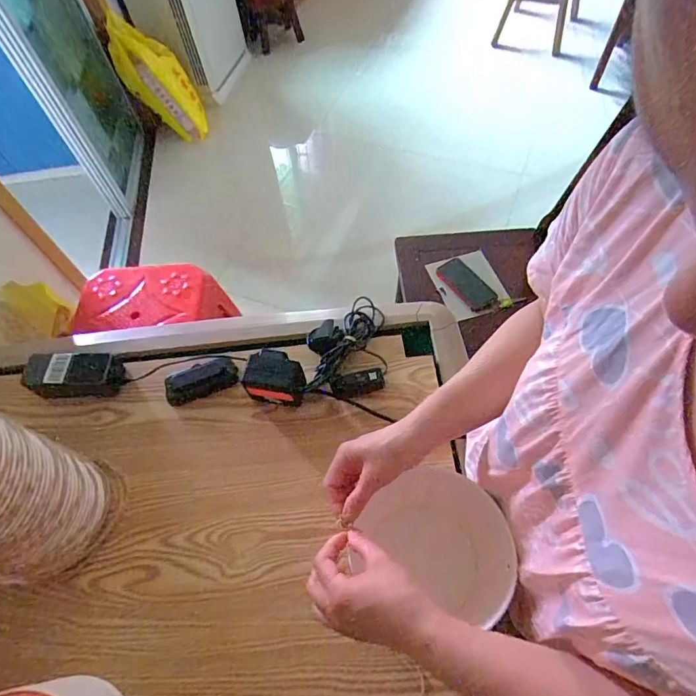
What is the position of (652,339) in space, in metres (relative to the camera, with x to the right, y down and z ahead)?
(0.175, -0.005, 0.263)

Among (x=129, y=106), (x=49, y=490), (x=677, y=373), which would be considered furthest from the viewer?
(x=129, y=106)

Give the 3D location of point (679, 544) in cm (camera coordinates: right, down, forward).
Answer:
(17.9, 10.6, 24.6)

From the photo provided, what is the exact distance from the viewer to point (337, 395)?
66.7 cm

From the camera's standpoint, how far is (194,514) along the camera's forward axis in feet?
2.01

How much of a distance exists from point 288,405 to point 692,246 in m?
0.53

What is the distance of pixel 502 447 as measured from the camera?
0.41 m

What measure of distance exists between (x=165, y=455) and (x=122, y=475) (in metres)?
0.06

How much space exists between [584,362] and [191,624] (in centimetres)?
53.0

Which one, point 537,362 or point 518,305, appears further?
point 518,305

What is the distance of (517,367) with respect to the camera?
465mm

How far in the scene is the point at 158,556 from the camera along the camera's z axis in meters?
0.59

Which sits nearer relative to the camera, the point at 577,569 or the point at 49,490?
the point at 577,569

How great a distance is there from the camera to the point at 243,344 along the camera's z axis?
746 mm

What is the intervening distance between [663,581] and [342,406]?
459 mm

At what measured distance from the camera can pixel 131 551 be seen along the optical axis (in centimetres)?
59.1

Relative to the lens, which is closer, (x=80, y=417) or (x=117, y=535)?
(x=117, y=535)

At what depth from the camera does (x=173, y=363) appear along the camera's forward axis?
2.327 ft

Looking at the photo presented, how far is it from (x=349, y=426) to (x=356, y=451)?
0.637 feet

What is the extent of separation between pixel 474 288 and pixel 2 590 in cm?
107.6

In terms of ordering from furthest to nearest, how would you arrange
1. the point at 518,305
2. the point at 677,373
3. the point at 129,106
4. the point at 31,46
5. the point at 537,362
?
1. the point at 129,106
2. the point at 31,46
3. the point at 518,305
4. the point at 537,362
5. the point at 677,373

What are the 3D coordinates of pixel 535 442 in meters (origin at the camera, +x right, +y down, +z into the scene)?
(0.146, 0.074, 0.355)

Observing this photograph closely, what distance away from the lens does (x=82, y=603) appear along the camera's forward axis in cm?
56.1
